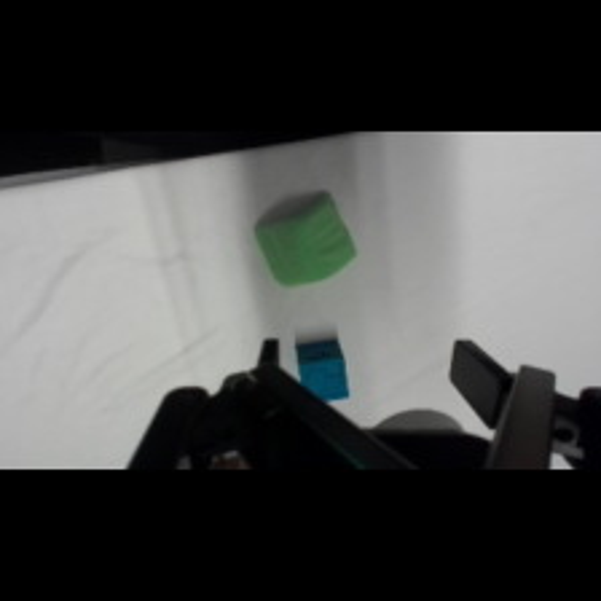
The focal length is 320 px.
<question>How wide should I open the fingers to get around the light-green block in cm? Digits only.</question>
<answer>9.6</answer>
